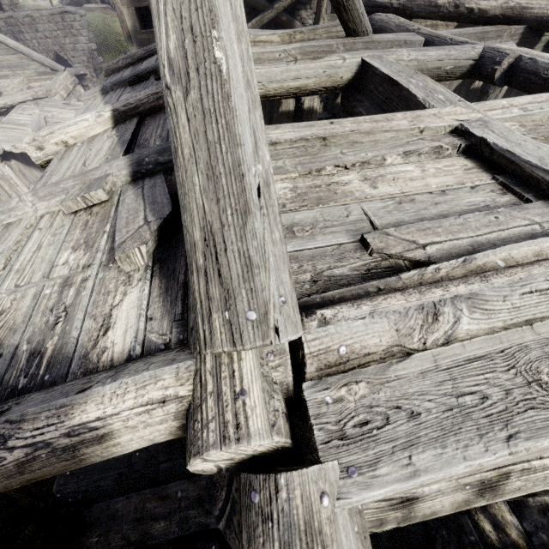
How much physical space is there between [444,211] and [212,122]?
1765 mm

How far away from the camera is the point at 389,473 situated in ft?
2.85

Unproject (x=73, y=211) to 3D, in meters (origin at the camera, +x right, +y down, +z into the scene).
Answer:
(-1.79, -0.56, 2.44)

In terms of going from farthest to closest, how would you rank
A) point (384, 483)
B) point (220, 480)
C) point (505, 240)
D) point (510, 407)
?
point (505, 240), point (220, 480), point (510, 407), point (384, 483)

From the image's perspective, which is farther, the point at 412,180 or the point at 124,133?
the point at 124,133

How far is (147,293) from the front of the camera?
170cm

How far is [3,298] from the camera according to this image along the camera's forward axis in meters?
1.99

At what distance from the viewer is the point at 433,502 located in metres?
1.18

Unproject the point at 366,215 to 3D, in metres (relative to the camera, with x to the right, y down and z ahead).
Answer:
(0.68, -0.43, 2.01)

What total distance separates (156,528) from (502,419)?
12.3 ft

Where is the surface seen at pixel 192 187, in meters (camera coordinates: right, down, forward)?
(-0.32, -0.34, 1.08)

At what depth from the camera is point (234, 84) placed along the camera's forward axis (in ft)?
3.71

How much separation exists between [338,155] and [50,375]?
2.60 metres

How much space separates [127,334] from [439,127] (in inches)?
126

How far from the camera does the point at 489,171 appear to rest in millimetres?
2324

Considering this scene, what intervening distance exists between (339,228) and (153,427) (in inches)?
62.2

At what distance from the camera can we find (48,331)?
169cm

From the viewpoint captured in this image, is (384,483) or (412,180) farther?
(412,180)

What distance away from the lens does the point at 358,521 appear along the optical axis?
848 millimetres

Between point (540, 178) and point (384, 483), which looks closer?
point (384, 483)

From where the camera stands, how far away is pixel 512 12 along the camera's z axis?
5680mm

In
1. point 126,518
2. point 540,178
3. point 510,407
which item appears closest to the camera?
point 510,407

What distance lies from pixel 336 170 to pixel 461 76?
4061 mm
